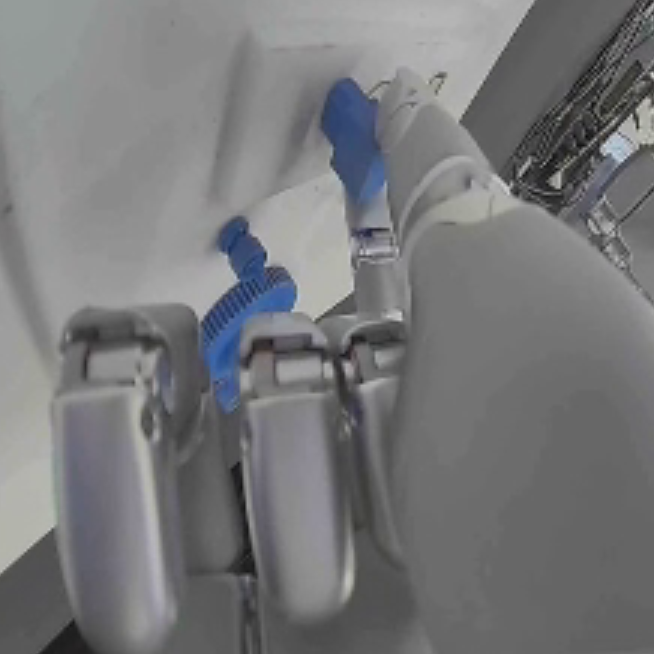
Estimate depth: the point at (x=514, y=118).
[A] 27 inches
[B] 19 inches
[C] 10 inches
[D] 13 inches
D
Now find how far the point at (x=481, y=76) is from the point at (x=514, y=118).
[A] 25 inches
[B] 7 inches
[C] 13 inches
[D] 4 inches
B
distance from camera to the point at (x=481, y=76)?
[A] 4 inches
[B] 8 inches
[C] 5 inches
B
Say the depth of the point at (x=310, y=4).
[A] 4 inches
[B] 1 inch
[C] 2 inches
A
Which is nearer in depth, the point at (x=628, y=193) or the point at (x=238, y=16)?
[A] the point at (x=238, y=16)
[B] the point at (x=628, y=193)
A
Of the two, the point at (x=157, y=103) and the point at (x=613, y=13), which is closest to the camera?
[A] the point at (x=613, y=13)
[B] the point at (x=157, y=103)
B
